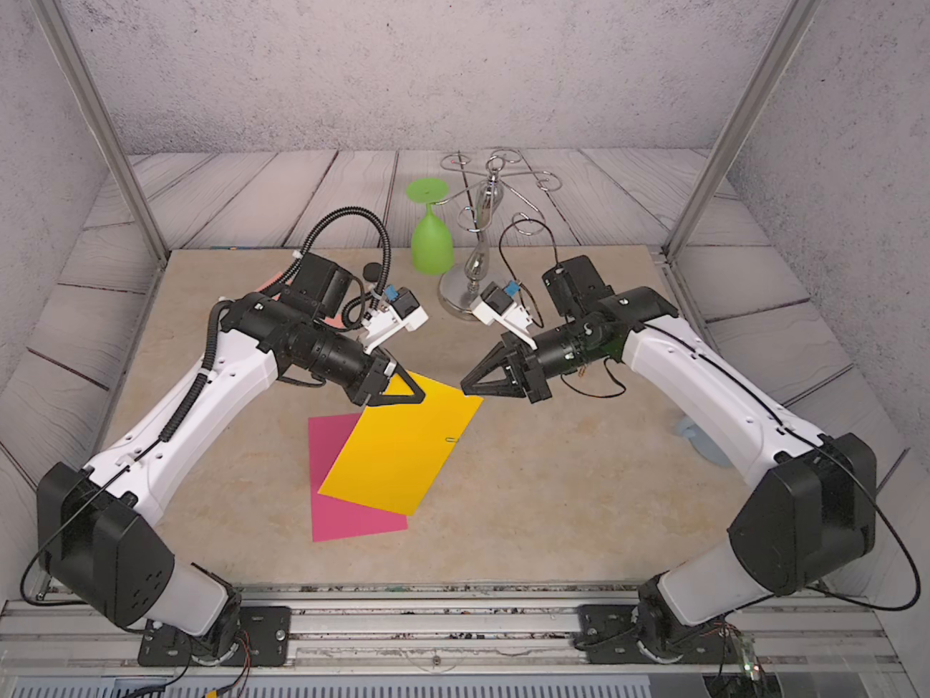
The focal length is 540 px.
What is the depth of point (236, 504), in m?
0.875
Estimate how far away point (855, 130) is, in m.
0.785
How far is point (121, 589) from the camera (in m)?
0.415
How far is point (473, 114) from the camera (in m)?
1.022
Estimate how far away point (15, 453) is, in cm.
78.3
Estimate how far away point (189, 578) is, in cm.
56.5
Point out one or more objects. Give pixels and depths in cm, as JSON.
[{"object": "aluminium front rail", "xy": [431, 637], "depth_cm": 75.8}, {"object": "silver metal hanger stand", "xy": [503, 171], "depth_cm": 92.5}, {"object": "green plastic wine glass", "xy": [432, 254], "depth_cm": 101.6}]
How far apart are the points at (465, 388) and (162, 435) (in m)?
0.382
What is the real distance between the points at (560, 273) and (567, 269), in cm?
1.5
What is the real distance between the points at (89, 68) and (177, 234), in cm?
39.7
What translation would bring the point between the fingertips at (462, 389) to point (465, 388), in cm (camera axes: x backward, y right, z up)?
0.6, 0.4, 0.2
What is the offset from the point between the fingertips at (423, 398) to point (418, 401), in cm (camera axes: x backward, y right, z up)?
0.6, -0.7, -0.3
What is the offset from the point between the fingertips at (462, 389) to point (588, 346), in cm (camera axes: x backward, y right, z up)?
8.7, 13.3, 6.5
